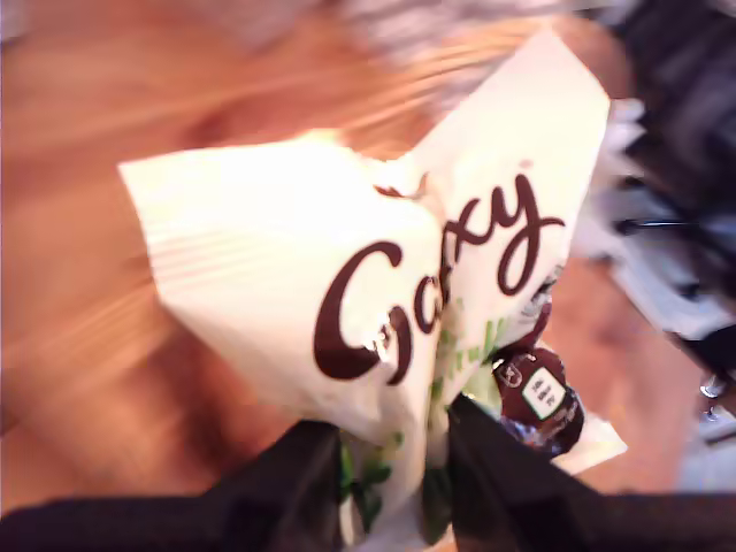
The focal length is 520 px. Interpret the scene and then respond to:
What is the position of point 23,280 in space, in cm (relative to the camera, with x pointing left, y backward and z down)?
(21.3, -31.6, -0.1)

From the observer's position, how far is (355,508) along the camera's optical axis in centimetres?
10.8

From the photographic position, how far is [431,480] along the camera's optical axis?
10.9 cm

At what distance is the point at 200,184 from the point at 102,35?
47.6cm

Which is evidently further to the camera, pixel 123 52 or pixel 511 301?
pixel 123 52

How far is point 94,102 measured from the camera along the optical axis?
41.6 centimetres

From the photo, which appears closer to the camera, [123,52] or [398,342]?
[398,342]

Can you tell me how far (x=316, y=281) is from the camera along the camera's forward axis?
0.09m

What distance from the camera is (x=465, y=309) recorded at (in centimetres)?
10.4

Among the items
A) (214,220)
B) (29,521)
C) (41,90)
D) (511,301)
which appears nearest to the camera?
(29,521)

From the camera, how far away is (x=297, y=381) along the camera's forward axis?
0.09 meters

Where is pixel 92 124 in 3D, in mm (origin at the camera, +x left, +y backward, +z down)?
(219, -404, -122)

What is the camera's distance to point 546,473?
0.08 meters

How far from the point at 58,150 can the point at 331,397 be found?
0.38 meters

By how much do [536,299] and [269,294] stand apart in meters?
0.06

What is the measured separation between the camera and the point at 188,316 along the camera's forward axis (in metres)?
0.09

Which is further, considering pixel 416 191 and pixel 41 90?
pixel 41 90

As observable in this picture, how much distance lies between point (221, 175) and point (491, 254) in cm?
5.3

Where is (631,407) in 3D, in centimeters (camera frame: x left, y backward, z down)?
(-23.7, -48.3, 11.6)

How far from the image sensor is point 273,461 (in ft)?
0.30

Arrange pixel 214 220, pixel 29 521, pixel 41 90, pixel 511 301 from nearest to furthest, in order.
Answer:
pixel 29 521
pixel 214 220
pixel 511 301
pixel 41 90

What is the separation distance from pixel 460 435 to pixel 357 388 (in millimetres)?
24
